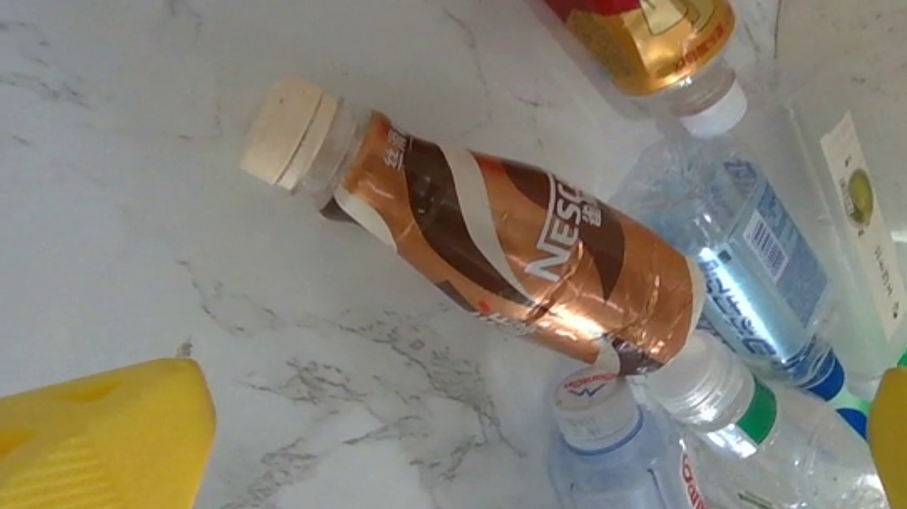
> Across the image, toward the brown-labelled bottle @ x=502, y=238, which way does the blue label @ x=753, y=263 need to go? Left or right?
Left
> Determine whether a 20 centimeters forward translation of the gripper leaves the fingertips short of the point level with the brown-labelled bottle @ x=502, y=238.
No
